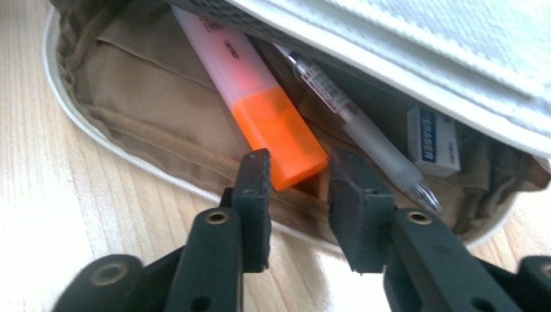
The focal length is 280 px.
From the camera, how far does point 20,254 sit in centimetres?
11.4

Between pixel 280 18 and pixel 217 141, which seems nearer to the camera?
pixel 280 18

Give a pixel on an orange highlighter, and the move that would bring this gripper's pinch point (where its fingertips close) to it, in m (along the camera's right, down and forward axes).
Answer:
(273, 124), offset (-0.009, -0.018, -0.006)

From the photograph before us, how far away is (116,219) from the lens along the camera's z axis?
0.398 feet

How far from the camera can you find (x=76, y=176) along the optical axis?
0.128 m

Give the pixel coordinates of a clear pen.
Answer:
(351,117)

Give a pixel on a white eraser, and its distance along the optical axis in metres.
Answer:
(432, 139), 0.126 metres

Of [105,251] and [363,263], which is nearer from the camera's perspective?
[363,263]

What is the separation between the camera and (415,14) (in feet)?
0.223

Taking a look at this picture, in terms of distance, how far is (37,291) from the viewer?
109 millimetres

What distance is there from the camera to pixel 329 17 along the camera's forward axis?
0.250 ft

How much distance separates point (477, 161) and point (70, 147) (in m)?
0.190

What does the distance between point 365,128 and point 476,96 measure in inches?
2.36

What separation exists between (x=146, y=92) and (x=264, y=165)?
0.291ft

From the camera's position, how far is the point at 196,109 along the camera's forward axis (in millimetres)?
138

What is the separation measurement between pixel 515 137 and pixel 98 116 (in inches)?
6.10

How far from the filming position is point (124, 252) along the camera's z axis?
0.116 m

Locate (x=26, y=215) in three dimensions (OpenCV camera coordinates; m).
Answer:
(-0.106, 0.025, 0.119)

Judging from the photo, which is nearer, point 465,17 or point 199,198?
point 465,17

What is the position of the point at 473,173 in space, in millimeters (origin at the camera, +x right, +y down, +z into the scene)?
(90, 8, 127)
